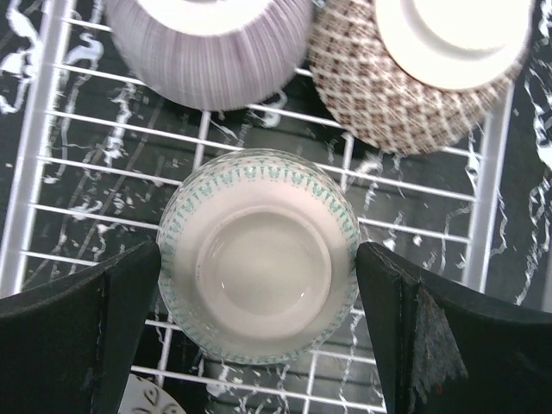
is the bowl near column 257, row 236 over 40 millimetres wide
Yes.

